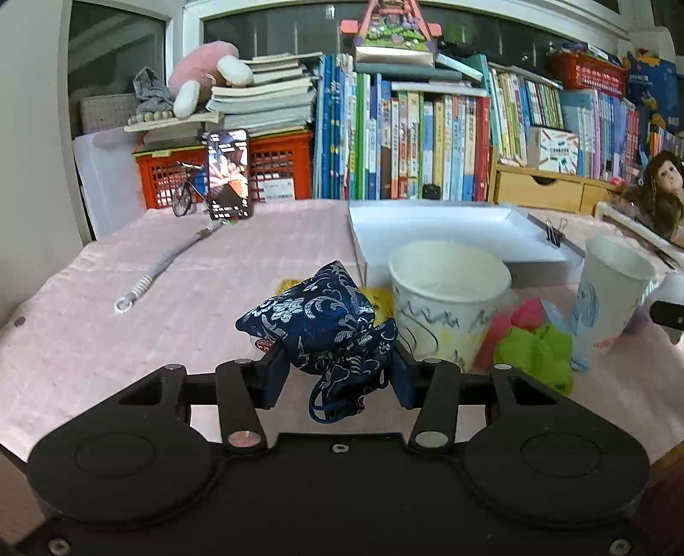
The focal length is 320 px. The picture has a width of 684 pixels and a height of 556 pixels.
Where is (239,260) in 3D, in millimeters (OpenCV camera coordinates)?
(-124, -11, 385)

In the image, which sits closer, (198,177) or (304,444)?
(304,444)

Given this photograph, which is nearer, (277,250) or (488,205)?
(277,250)

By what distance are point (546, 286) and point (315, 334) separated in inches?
12.12

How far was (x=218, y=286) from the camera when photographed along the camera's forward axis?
0.332 metres

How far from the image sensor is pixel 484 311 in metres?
0.156

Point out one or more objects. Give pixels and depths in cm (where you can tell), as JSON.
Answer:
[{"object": "coiled cord", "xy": [166, 264]}, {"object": "toy bicycle", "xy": [186, 195], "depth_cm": 56.6}, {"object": "scribbled paper cup", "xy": [445, 300], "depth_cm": 15.1}, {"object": "dark blue brocade pouch", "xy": [319, 325], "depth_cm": 14.3}, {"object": "stand", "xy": [227, 173], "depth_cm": 51.8}]

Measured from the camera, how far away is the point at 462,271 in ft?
0.653

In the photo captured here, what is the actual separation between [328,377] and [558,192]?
69.0 centimetres

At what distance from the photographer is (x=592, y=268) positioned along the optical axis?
0.650 ft

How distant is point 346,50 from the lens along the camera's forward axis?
0.722 m

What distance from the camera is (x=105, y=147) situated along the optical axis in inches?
17.89

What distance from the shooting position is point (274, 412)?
0.189 metres

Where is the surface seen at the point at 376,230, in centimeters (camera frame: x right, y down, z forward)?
(5.4, -5.8, 46.4)

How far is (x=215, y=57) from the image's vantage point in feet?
1.576

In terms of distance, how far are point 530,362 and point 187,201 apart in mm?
607

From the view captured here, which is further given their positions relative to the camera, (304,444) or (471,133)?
(471,133)

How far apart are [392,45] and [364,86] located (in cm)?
13.9
